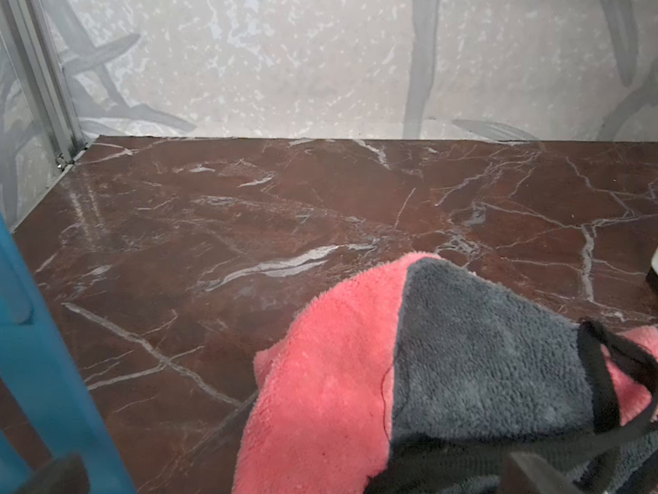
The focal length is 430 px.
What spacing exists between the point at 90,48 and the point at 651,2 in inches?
20.87

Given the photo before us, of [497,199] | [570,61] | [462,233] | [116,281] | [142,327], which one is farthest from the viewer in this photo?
[570,61]

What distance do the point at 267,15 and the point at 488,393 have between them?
371 mm

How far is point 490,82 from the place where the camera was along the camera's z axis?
0.453 m

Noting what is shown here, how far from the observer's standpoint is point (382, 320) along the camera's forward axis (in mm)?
178

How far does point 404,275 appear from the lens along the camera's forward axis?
0.185 meters

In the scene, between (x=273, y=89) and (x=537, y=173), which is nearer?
(x=537, y=173)

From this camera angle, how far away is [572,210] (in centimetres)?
36.5

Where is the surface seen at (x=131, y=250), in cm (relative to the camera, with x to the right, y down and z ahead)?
(-14.6, 0.3, 30.9)

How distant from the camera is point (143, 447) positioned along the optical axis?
20.3 cm

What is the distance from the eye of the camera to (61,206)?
0.344 metres

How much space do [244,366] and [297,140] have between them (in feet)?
0.868

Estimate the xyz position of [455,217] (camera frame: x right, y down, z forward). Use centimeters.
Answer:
(9.8, -2.2, 35.1)

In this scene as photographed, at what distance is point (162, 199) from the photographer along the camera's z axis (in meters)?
0.359

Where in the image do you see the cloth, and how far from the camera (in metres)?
(318, 417), 0.162 metres

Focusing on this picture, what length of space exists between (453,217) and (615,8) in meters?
0.252

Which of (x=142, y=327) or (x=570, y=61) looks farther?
(x=570, y=61)

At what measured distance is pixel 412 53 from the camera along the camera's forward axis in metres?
0.435
